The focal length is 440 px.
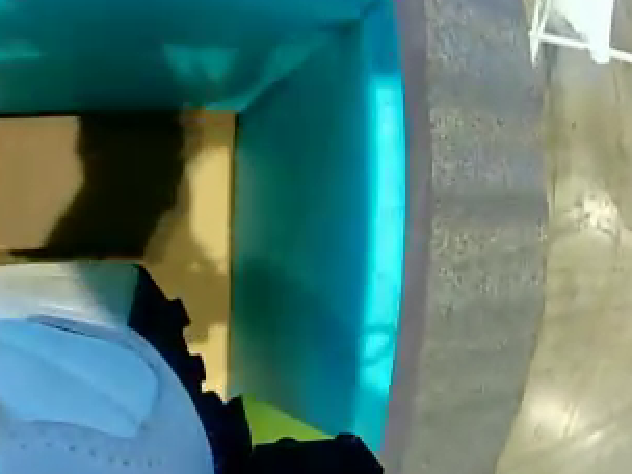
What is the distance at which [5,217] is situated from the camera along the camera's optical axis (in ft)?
0.57

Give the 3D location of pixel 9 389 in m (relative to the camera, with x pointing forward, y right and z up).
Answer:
(0.051, -0.044, -0.024)

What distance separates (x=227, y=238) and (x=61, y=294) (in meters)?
0.13

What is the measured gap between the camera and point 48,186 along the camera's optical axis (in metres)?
0.18

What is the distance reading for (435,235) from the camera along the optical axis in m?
0.27

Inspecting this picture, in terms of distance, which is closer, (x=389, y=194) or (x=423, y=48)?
(x=389, y=194)

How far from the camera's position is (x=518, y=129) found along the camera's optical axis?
300 mm

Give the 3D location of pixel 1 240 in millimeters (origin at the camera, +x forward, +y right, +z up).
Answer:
(173, -150, -2)

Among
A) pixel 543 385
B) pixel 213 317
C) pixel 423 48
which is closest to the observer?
pixel 213 317

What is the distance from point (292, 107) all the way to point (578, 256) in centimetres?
174.8

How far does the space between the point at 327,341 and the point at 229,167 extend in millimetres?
127

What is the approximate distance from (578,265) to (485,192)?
61.43 inches

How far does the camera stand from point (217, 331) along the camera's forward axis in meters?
0.22

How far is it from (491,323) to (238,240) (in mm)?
202

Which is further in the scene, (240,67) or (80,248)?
(80,248)

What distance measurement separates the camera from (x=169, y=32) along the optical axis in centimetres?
9.9

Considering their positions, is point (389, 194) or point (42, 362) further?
point (389, 194)

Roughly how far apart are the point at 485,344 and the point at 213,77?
0.856 ft

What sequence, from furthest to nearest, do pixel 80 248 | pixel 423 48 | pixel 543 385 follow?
pixel 543 385 > pixel 423 48 > pixel 80 248

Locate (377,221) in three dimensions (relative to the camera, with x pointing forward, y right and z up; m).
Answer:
(0.094, 0.013, 0.003)

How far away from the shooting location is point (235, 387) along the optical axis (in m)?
0.20

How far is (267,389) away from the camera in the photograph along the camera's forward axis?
0.16 meters

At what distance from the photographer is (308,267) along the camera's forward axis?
0.412ft
